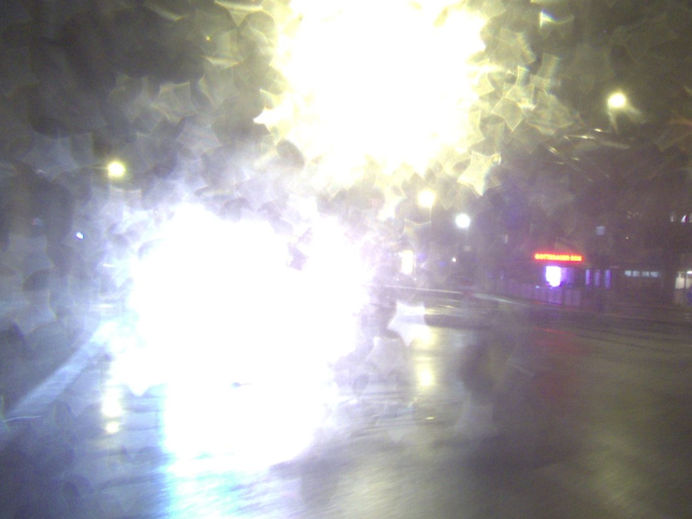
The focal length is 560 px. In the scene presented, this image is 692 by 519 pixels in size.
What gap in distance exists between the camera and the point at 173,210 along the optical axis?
3489 centimetres

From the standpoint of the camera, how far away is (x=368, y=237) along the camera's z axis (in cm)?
2053

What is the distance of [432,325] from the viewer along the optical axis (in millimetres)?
15400

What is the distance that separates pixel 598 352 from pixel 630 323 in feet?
25.6

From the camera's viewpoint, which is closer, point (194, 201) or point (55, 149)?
point (55, 149)

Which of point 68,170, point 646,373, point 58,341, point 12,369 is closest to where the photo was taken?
point 12,369

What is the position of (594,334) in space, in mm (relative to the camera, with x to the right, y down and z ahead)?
(5954, 1745, 13673)

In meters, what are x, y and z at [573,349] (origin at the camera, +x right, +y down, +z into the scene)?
(4.39, 1.68, 10.98)

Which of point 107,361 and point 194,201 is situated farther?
point 194,201

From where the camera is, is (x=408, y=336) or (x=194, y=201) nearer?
(x=408, y=336)

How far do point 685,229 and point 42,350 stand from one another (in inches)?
2337

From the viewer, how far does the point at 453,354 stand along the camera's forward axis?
1010 cm

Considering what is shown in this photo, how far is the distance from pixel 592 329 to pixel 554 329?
38.4 inches

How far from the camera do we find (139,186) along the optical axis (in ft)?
111

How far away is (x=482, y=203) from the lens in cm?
6963

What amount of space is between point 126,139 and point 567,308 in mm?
18503

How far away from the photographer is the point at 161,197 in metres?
36.7

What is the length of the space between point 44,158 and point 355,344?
36.0ft

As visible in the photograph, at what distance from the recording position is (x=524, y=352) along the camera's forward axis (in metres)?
10.4

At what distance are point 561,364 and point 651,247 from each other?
2354 inches

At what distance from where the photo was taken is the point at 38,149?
1519cm

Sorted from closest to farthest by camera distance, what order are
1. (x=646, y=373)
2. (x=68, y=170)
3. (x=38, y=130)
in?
(x=646, y=373) → (x=38, y=130) → (x=68, y=170)

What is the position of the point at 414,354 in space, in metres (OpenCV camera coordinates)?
(1.20, 1.62, 10.00)
